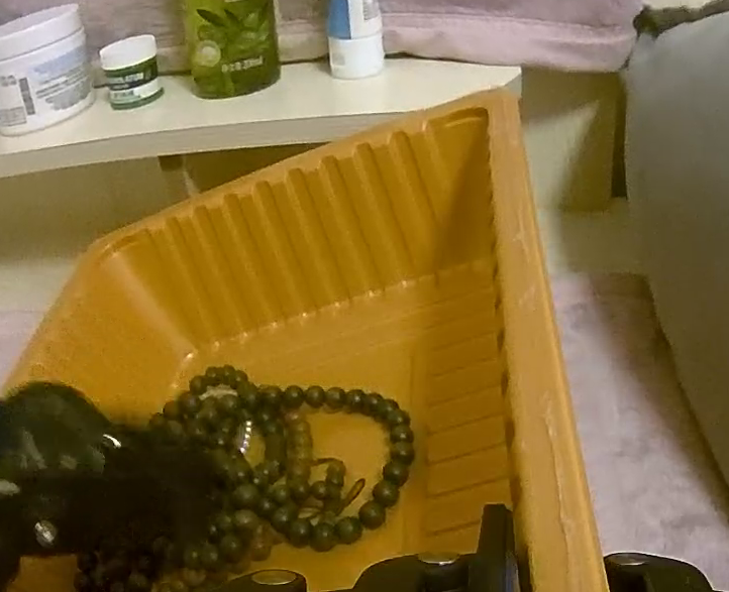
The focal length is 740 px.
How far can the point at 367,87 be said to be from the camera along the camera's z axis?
359 mm

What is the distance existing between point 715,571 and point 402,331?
140mm

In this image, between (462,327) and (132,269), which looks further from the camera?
(132,269)

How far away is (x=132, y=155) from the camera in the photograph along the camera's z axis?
1.173 feet

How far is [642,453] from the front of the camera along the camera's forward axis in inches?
10.34

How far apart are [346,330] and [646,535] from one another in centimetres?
13.7

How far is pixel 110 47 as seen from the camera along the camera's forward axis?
1.243 ft

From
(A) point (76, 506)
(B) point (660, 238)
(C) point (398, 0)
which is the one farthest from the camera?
(C) point (398, 0)

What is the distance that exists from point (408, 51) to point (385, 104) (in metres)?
0.06

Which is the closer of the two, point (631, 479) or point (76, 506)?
point (76, 506)

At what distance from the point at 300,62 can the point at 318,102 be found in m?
0.06

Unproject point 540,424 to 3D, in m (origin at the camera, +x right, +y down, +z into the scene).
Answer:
(0.029, 0.021, 0.121)

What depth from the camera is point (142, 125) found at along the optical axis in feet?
1.19

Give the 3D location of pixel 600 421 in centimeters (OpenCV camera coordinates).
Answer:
(9.1, 4.9, 28.0)

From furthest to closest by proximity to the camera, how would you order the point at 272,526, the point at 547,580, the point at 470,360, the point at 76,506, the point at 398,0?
the point at 398,0
the point at 470,360
the point at 272,526
the point at 76,506
the point at 547,580

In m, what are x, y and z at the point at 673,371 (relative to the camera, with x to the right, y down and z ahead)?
(0.128, 0.031, 0.295)

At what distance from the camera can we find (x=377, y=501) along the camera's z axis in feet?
0.69

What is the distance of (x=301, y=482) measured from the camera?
0.22 m

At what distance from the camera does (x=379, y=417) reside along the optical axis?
0.24m

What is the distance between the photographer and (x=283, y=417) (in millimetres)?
259

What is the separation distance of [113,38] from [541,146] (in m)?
0.26

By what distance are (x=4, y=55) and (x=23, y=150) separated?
0.175ft
